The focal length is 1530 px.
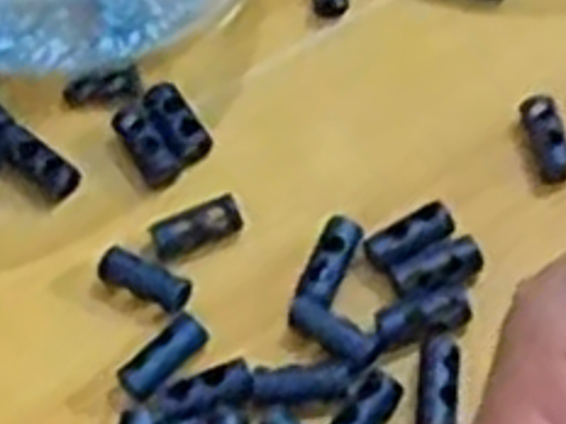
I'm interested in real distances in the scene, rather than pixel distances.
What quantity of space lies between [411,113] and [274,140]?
3.0 cm

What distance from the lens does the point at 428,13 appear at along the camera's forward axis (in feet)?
1.110

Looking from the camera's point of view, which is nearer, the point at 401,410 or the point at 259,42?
the point at 401,410

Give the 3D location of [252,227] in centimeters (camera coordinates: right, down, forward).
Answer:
(-0.6, 0.3, 31.4)

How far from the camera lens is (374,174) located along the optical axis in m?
0.319

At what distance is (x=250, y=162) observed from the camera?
0.321m

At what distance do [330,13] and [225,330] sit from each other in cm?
8.1

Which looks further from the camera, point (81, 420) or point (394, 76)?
point (394, 76)

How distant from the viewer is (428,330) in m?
0.295

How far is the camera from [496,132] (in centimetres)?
32.2

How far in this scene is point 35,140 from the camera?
32.6 centimetres

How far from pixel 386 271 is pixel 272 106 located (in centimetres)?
4.8

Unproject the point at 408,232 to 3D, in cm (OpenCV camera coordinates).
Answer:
(2.5, 0.4, 30.4)

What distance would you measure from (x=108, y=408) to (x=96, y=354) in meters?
0.011

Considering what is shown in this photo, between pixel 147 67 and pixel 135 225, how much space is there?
0.134 feet

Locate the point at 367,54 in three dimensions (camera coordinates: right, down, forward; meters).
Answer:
(0.019, -0.035, 0.335)

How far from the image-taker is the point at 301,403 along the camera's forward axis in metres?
0.291

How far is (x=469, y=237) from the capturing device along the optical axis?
306mm

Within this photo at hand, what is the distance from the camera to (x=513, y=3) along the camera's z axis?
338 millimetres

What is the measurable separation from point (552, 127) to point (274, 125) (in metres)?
0.059
